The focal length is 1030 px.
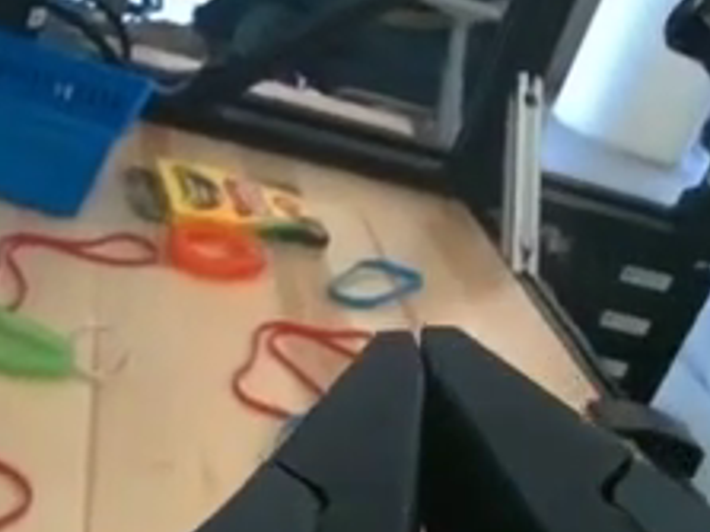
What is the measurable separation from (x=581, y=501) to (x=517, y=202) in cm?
66.9

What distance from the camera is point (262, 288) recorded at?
54.9 centimetres

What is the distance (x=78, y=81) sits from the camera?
616mm

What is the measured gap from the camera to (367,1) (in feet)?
2.35

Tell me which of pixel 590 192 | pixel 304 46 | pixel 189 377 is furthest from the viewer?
pixel 590 192

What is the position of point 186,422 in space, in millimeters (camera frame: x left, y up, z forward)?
(68, -62, 420)

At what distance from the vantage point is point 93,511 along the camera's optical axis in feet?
1.17

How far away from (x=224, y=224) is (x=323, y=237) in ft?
0.21

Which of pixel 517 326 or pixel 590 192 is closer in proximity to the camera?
pixel 517 326

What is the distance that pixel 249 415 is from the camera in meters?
0.44

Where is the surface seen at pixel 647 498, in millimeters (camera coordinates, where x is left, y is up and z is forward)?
(-19, -15, 70)

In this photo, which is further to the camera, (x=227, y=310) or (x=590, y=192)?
(x=590, y=192)

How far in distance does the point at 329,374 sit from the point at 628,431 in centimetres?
15.9

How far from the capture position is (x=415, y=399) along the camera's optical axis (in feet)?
0.29

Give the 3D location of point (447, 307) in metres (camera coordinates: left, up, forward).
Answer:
(-0.054, -0.023, 0.610)

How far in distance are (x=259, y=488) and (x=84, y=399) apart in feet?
1.17

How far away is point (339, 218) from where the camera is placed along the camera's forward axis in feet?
2.23

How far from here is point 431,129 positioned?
2.836ft

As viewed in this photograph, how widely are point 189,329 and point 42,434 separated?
0.11m

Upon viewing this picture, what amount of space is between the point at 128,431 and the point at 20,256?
0.14 m

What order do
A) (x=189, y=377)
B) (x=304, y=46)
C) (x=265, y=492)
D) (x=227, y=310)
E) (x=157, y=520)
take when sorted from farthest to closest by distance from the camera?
1. (x=304, y=46)
2. (x=227, y=310)
3. (x=189, y=377)
4. (x=157, y=520)
5. (x=265, y=492)

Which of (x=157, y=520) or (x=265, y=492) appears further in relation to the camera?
(x=157, y=520)

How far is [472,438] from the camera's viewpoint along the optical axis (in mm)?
82
